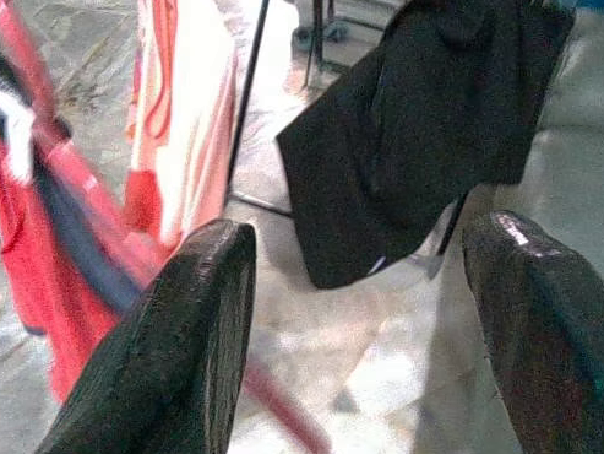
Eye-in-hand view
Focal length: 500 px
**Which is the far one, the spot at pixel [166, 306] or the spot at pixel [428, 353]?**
spot at pixel [428, 353]

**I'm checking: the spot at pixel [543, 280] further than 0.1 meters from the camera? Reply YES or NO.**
NO

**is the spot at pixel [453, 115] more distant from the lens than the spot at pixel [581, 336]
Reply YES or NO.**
YES

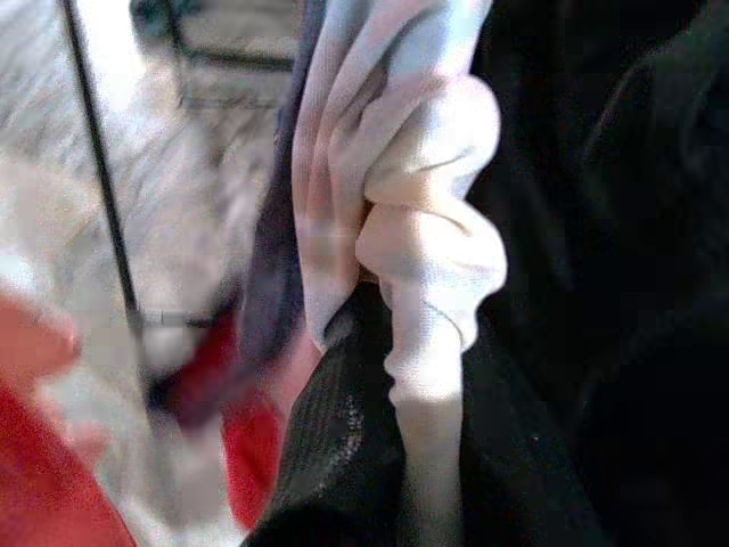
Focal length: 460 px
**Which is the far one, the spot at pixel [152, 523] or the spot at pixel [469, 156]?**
spot at pixel [152, 523]

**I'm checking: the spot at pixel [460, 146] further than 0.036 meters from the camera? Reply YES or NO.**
YES

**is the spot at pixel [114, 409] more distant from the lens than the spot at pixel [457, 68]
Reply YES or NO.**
YES

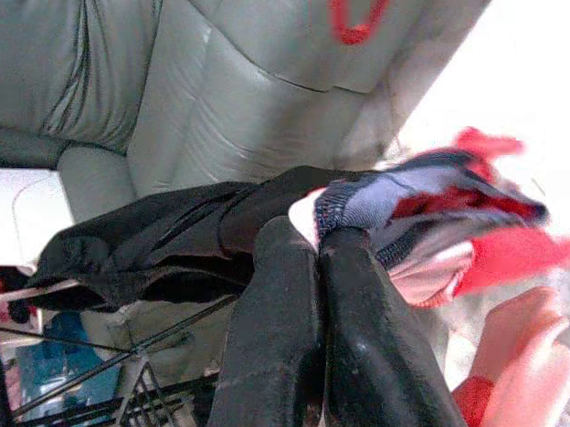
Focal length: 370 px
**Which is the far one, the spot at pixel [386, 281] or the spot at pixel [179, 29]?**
spot at pixel [179, 29]

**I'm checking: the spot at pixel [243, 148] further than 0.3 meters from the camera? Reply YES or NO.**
YES

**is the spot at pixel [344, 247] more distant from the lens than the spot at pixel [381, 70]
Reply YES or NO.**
NO

